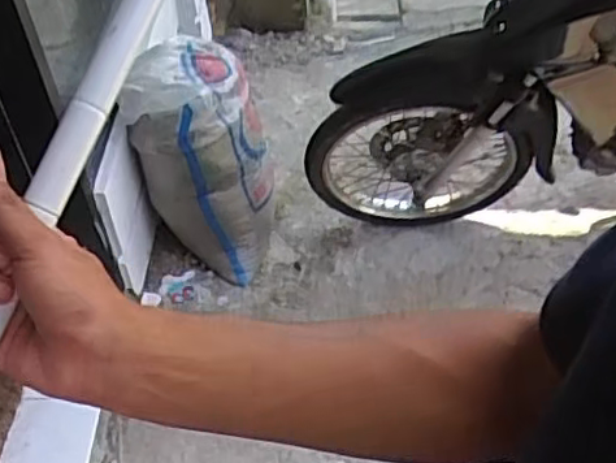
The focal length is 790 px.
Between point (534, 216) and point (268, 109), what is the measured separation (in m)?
0.914

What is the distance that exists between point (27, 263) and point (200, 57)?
1519 mm

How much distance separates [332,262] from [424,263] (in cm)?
22.8

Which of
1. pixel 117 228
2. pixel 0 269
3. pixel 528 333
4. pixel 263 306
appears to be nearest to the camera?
pixel 0 269

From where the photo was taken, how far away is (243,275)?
77.04 inches

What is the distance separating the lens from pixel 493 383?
0.436m

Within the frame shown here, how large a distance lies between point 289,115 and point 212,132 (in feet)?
2.811

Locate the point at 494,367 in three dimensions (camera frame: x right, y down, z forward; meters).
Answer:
(0.098, 0.073, 0.437)

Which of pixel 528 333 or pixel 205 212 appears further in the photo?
pixel 205 212

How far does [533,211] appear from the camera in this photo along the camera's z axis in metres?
2.173

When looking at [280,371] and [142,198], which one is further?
[142,198]

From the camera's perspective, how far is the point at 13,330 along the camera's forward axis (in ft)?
1.341

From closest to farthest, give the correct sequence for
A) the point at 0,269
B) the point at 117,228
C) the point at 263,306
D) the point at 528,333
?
the point at 0,269, the point at 528,333, the point at 117,228, the point at 263,306

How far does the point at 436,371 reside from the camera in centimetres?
43.6

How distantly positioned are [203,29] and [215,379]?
98.84 inches

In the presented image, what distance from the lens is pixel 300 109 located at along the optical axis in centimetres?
264.4

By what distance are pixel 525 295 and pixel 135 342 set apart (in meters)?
1.630

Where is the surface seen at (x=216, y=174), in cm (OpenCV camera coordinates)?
(-21.5, -13.0, 182.5)

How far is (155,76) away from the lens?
1748mm

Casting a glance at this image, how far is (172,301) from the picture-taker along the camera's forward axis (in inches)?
76.47

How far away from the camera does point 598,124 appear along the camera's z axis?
5.765 ft

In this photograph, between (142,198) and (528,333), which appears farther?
(142,198)

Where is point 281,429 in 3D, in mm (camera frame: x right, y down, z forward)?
(-15, 108, 430)
